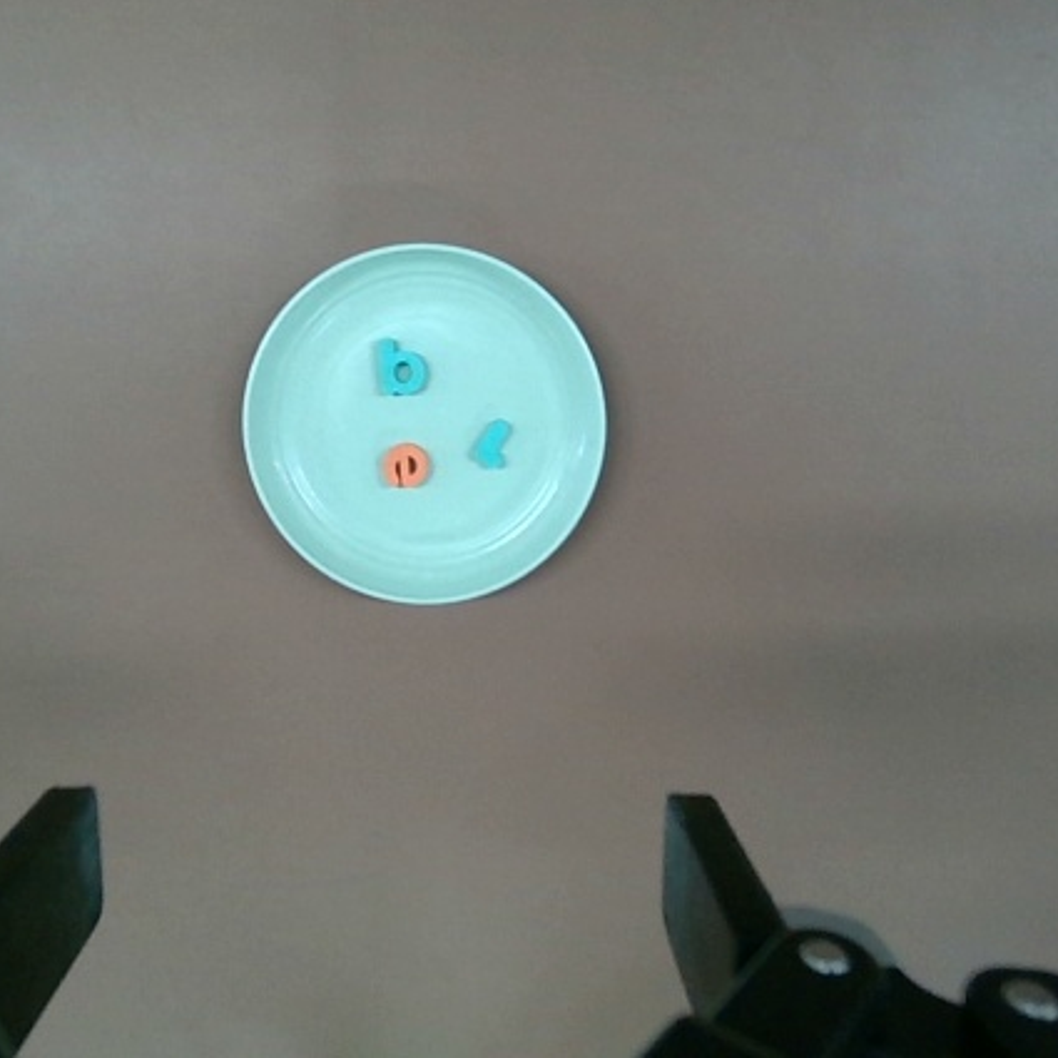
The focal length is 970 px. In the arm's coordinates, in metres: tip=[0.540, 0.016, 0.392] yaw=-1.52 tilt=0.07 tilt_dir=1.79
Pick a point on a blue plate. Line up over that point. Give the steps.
Blue plate: pixel (424, 397)
Going straight down, the gripper lands at: (475, 482)
Offset right in the image ≈ -0.029 m
Offset up in the image ≈ 0.049 m
Image right, in the arm's axes = (cos(yaw), sin(yaw)) = (cos(-1.52), sin(-1.52)) = (0.051, -0.999)
Image up, in the arm's axes = (-sin(yaw), cos(yaw)) = (0.999, 0.051)
Move = offset right · image right + offset up · image up = -0.029 · (0.051, -0.999) + 0.049 · (0.999, 0.051) = (0.047, 0.031) m
Goal = tip + move = (0.540, 0.016) + (0.047, 0.031) = (0.587, 0.047) m
Distance to move = √(0.047² + 0.031²) = 0.056 m
Lined up already (within 0.02 m)? 0.056 ≥ 0.02, so no
